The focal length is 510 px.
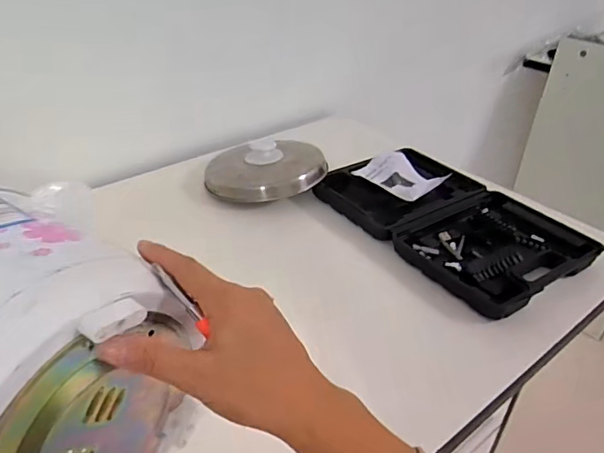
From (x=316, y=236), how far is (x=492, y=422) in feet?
1.747

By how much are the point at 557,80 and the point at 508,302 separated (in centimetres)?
126.4

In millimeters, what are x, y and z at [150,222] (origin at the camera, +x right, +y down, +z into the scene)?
(-223, -5, 742)

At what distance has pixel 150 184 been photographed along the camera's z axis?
777 millimetres

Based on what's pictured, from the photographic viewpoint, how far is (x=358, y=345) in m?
0.660

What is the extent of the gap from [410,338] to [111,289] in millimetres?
424

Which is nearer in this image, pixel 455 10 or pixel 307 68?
pixel 455 10

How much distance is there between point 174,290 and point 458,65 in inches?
66.67

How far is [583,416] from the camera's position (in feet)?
4.858

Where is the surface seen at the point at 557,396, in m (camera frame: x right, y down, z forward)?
(0.727, 0.486, 1.489)

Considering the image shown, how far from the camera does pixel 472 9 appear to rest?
5.654 feet

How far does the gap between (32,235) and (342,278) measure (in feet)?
1.411

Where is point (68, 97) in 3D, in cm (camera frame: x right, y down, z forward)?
(-33.1, -18.3, 70.9)

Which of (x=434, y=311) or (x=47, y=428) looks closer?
(x=47, y=428)

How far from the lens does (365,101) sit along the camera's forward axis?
2.067 metres

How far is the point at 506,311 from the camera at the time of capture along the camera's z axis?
0.565m

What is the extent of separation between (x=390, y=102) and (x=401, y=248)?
145.2 centimetres

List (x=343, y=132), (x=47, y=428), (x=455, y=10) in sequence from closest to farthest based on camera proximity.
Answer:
(x=47, y=428) < (x=343, y=132) < (x=455, y=10)

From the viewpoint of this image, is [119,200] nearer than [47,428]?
No

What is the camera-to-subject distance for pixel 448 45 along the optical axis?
1.801 m

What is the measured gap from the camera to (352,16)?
2.097 meters

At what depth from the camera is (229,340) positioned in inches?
11.44

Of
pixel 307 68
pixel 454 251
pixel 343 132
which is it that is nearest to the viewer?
pixel 454 251
